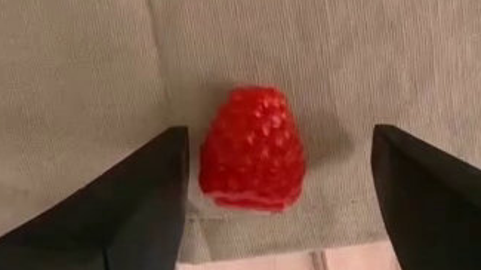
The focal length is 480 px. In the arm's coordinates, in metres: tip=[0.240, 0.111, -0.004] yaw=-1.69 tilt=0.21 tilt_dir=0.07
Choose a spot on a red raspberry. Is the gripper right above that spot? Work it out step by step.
Red raspberry: at (255, 149)
Going straight down, the gripper lands at: (288, 145)
Gap right in the image ≈ -0.007 m
Gap up in the image ≈ 0.001 m
Image right, in the arm's axes = (cos(yaw), sin(yaw)) = (cos(-1.69), sin(-1.69)) = (-0.119, -0.993)
Image up, in the arm's axes = (-sin(yaw), cos(yaw)) = (0.993, -0.119)
Move = gap right · image right + gap up · image up = -0.007 · (-0.119, -0.993) + 0.001 · (0.993, -0.119) = (0.002, 0.007) m
New position = tip + move = (0.240, 0.111) + (0.002, 0.007) = (0.242, 0.118) m
Length of the move = √(0.002² + 0.007²) = 0.007 m
Lined up (within 0.02 m)? 0.007 < 0.02, so yes
